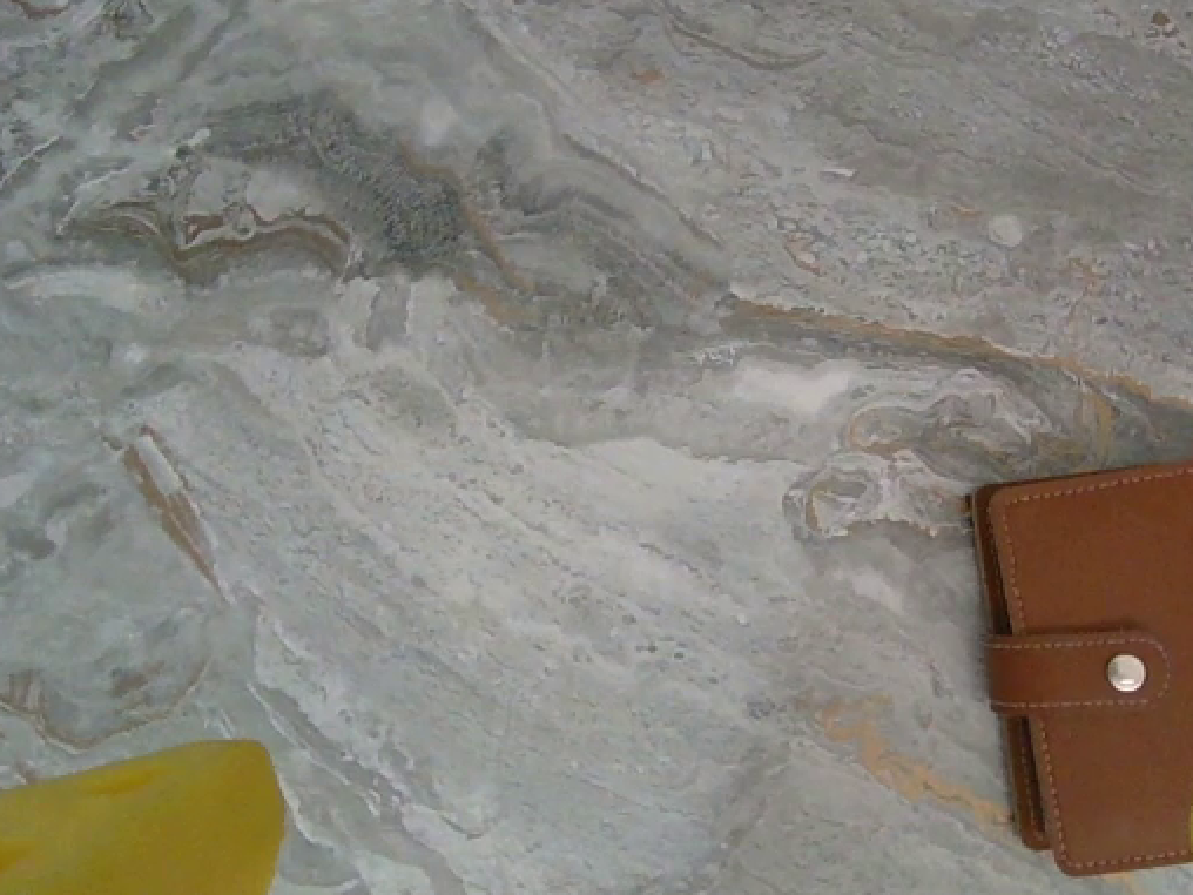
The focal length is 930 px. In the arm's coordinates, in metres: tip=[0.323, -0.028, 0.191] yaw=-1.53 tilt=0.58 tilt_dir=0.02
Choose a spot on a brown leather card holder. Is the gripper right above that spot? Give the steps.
Brown leather card holder: at (1130, 658)
Where the gripper would land: (728, 650)
Gap right in the image ≈ 0.106 m
Gap up in the image ≈ 0.000 m
Image right, in the arm's axes = (cos(yaw), sin(yaw)) = (cos(-1.53), sin(-1.53)) = (0.041, -0.999)
Image up, in the arm's axes = (-sin(yaw), cos(yaw)) = (0.999, 0.041)
Move = gap right × image right + gap up × image up = 0.106 × (0.041, -0.999) + 0.000 × (0.999, 0.041) = (0.004, -0.106) m
Target = tip + move = (0.323, -0.028) + (0.004, -0.106) = (0.327, -0.134) m
Length of the move = √(0.004² + (-0.106)²) = 0.106 m
Lined up (within 0.02 m)? 0.106 ≥ 0.02, so no
